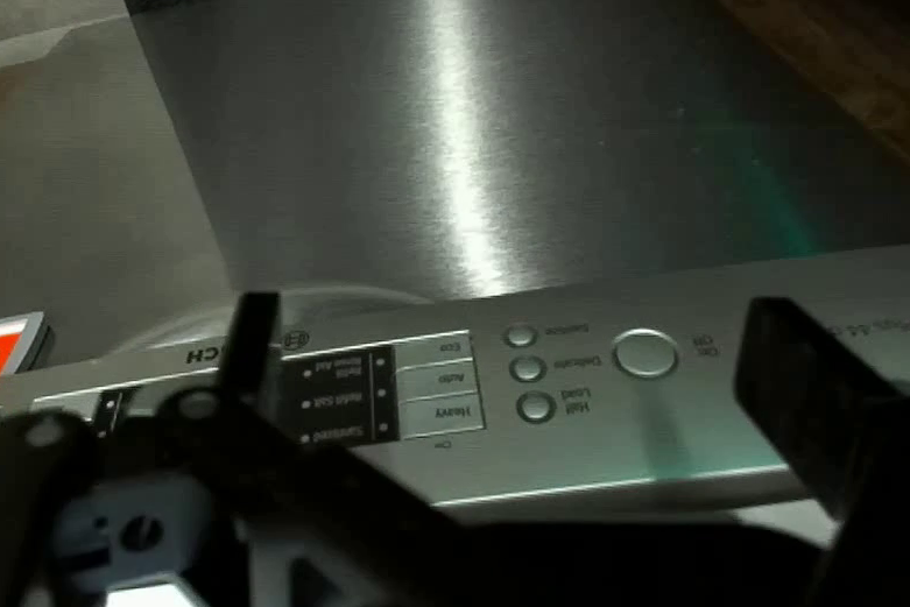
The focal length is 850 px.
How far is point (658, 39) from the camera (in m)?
0.560
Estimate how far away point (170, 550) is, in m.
0.116
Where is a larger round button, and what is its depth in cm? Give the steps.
Location: (644, 350)
Edges: (613, 353), (677, 353)
Size in pixels = 677 − 613 = 64 px
Real size ≈ 2.2 cm
Depth = focal length × real size / size in pixels = 850 × 2.2 / 64 = 29.2 cm
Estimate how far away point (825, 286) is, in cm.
31.3
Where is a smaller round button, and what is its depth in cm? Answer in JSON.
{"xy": [524, 367], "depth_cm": 30.8}
